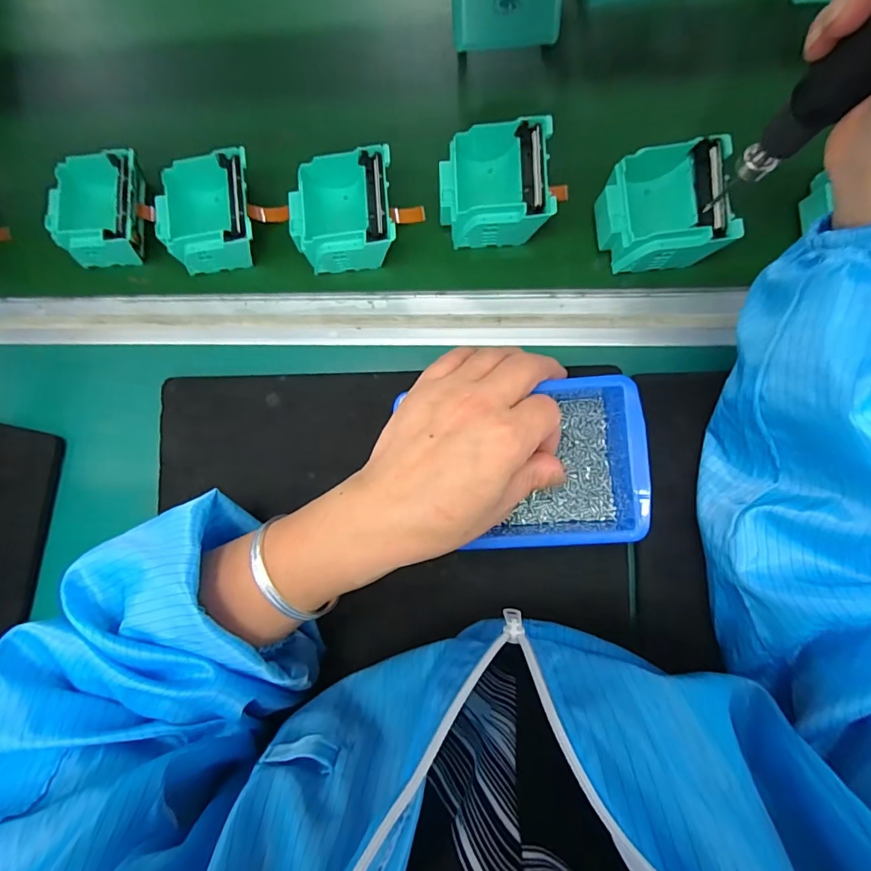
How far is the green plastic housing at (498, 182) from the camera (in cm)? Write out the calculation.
Opposite edges: (498, 122), (498, 247)
Real size ≈ 9.2 cm
Size in the image = 247 − 122 = 125 px
Focal length ≈ 450 px
Depth = focal length × real size ÷ size in the image = 450 × 9.2 ÷ 125 = 33.1 cm
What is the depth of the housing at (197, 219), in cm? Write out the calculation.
Opposite edges: (204, 154), (204, 274)
Real size ≈ 9.5 cm
Size in the image = 274 − 154 = 120 px
Depth = focal length × real size ÷ size in the image = 450 × 9.5 ÷ 120 = 35.6 cm
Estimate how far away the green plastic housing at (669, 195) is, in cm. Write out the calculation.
Opposite edges: (596, 243), (743, 222)
Real size ≈ 10.4 cm
Size in the image = √((743 − 596)² + (243 − 222)²) = 148 px
Depth = focal length × real size ÷ size in the image = 450 × 10.4 ÷ 148 = 31.6 cm
